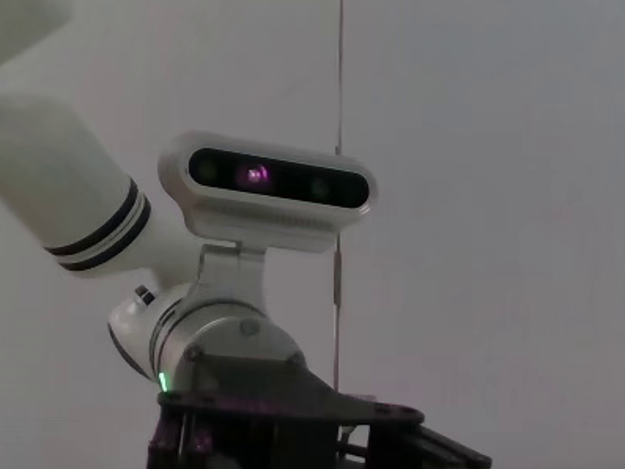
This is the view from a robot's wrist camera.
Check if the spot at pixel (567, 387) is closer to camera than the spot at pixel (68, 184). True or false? false
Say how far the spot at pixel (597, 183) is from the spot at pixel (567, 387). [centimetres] 17.4 centimetres
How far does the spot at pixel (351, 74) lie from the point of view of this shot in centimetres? 75.8 centimetres
